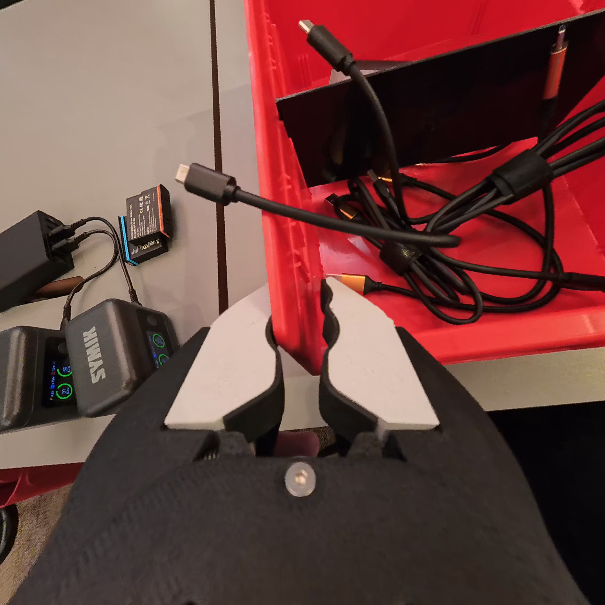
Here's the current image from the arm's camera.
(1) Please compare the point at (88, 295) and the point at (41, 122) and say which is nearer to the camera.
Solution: The point at (88, 295)
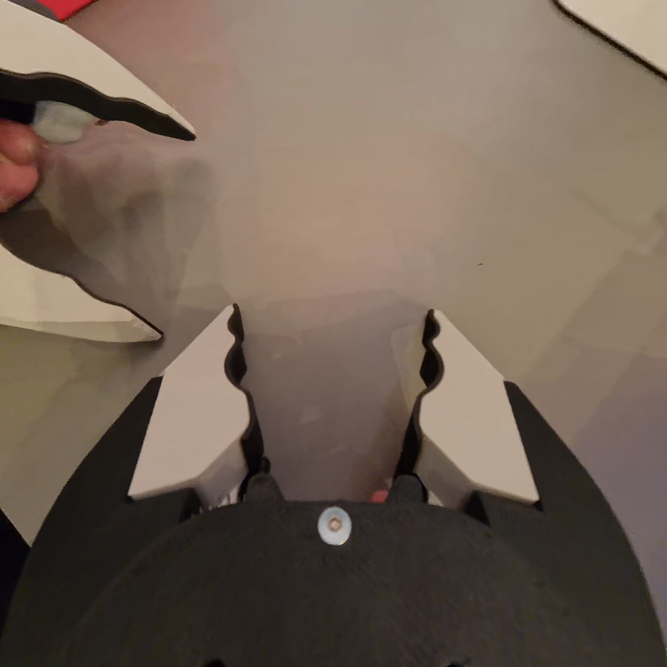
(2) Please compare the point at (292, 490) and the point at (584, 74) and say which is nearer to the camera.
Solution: The point at (292, 490)
